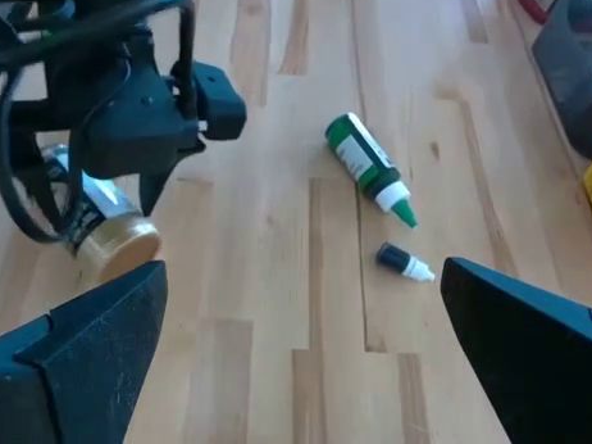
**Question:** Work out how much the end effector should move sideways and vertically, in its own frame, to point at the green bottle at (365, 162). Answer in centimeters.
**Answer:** 6.8 cm right and 3.3 cm down

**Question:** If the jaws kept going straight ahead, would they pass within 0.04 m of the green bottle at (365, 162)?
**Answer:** No

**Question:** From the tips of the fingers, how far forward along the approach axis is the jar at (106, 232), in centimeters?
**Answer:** 17.0 cm

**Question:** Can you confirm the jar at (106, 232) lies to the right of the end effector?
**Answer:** No

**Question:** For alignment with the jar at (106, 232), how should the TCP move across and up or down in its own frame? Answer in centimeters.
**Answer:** 12.8 cm left and 6.1 cm down

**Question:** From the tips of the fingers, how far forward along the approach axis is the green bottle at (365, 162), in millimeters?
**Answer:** 260 mm

